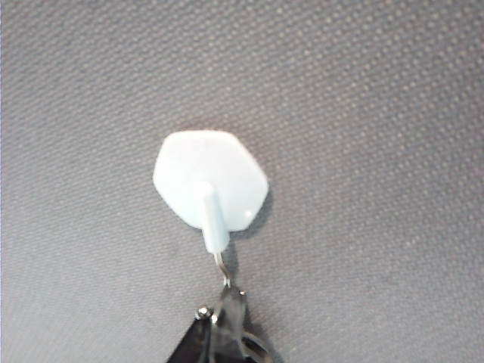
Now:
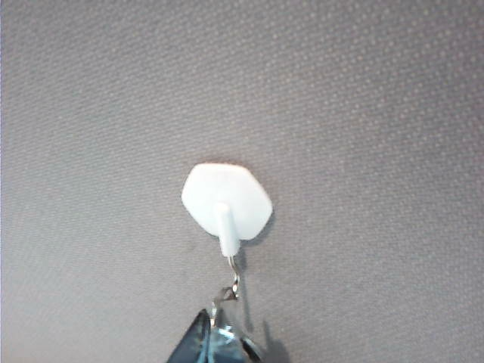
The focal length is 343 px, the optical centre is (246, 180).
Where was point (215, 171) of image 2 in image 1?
[192, 140]
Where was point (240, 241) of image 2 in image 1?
[229, 233]
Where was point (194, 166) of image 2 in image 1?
[166, 137]
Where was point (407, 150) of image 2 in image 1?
[439, 75]
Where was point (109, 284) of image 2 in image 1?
[80, 313]
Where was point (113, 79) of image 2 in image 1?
[57, 32]
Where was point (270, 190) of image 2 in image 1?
[264, 159]
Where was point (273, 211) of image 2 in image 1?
[270, 188]
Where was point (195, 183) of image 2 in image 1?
[169, 160]
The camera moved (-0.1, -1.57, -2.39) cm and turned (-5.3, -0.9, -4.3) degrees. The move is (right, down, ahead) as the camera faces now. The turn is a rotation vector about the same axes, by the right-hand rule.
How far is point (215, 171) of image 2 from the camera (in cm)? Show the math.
In image 1: (192, 140)
Lens distortion: small
Corrected for the turn = (192, 140) rotated by (5.3, 0.9, 4.3) degrees = (201, 104)
Shift in y = 104 − 171 = -67 px
Pixels from centre = 104 − 180 = -76 px
Depth = (focal length × move down − pixels from centre × move ahead) / shift = (343 × (-1.57) − (-76) × (-2.39)) / (-67) = (-538.51 − 181.64) / (-67) = -720.15 / (-67) = 10.7 cm
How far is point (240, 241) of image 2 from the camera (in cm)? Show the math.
In image 1: (229, 233)
Lens distortion: small
Corrected for the turn = (229, 233) rotated by (5.3, 0.9, 4.3) degrees = (232, 200)
Shift in y = 200 − 241 = -41 px
Pixels from centre = 200 − 180 = 20 px
Depth = (focal length × move down − pixels from centre × move ahead) / shift = (343 × (-1.57) − 20 × (-2.39)) / (-41) = (-538.51 − (-47.8)) / (-41) = -490.71 / (-41) = 12.0 cm
